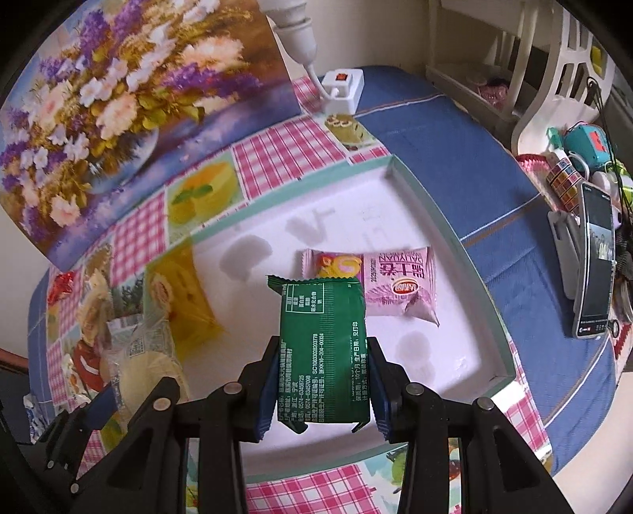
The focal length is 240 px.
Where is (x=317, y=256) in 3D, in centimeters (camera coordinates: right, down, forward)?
(-0.2, -1.8, 19.0)

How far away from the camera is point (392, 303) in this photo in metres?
0.156

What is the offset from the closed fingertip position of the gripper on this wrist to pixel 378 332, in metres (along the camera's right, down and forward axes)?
(0.045, 0.007, 0.058)

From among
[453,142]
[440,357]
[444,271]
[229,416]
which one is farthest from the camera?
[453,142]

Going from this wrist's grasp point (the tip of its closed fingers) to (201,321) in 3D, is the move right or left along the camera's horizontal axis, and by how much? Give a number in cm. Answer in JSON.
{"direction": "left", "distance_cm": 9.9}

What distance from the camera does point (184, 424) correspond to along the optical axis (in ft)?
0.203

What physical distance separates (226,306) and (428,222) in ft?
0.666

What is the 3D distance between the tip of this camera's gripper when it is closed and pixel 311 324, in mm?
25

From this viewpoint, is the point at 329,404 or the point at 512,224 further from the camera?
the point at 512,224

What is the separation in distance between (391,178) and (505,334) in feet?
0.604

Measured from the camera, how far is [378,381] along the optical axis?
0.275ft

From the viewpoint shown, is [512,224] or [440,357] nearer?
[440,357]

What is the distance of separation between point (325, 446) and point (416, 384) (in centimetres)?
13.6

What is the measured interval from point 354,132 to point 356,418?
0.998ft

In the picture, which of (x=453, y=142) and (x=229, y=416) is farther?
(x=453, y=142)

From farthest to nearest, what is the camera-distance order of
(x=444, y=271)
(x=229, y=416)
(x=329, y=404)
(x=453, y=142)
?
(x=453, y=142), (x=444, y=271), (x=329, y=404), (x=229, y=416)

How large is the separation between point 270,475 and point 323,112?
16.79 inches

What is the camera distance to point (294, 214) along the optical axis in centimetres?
23.7

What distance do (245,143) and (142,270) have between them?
224mm

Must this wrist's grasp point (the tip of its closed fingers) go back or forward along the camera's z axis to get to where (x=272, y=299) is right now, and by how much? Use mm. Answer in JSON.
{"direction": "forward", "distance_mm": 82}

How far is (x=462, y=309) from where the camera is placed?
0.180 m

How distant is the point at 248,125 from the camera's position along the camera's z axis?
11.26 inches

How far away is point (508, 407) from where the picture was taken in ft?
0.472

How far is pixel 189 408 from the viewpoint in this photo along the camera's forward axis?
2.71 inches

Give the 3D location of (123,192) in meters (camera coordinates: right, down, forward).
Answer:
(-0.318, -0.138, 0.277)

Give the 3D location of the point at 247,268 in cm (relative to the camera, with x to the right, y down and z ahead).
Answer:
(-6.9, -1.0, 22.5)

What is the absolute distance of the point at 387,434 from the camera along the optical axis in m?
0.066
